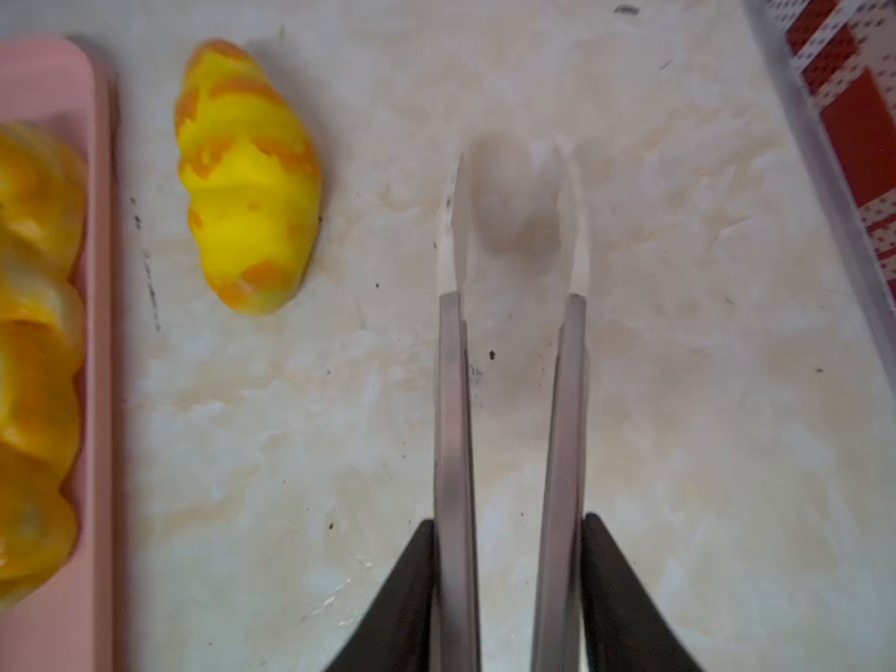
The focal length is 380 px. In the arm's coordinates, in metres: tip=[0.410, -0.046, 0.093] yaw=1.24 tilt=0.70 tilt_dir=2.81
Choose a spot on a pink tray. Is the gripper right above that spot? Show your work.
Pink tray: pixel (61, 94)
Going straight down, the gripper lands at: (499, 489)
Offset right in the picture: about -0.237 m
Offset up in the picture: about 0.190 m
Picture right, in the arm's axes = (cos(yaw), sin(yaw)) = (cos(1.24), sin(1.24)) = (0.325, 0.946)
Picture up, in the arm's axes = (-sin(yaw), cos(yaw)) = (-0.946, 0.325)
Move = offset right * picture right + offset up * picture up = -0.237 * (0.325, 0.946) + 0.190 * (-0.946, 0.325) = (-0.257, -0.162) m
Goal = tip + move = (0.410, -0.046) + (-0.257, -0.162) = (0.153, -0.208) m
Distance to move = sqrt((-0.257)^2 + (-0.162)^2) = 0.304 m
Lined up (within 0.02 m)? 0.304 >= 0.02, so no
